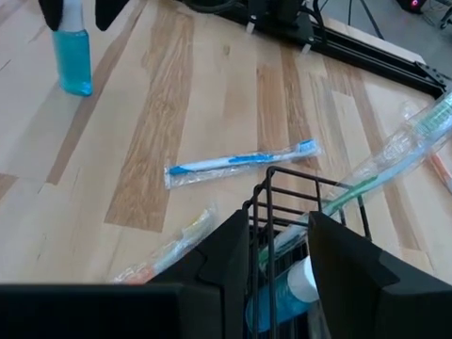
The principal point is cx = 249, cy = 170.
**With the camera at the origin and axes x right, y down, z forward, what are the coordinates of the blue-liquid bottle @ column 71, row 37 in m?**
(-0.154, -0.115, 0.261)

